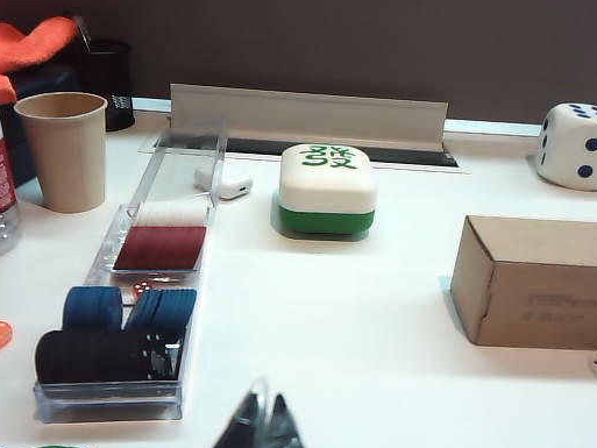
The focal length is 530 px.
[INFO] the white-and-green case @ <327, 187> observed depth: 44.5cm.
[INFO] lens-to-point at <527, 5> distance: 65.4cm.
[INFO] camera range to the point at <339, 417>: 30.2cm.
[INFO] more distant of the point at <71, 76> / the point at <560, 400>: The point at <71, 76>.
[INFO] the white-and-green case @ <327, 187> to the point at <249, 91> straight line: 29.9cm.
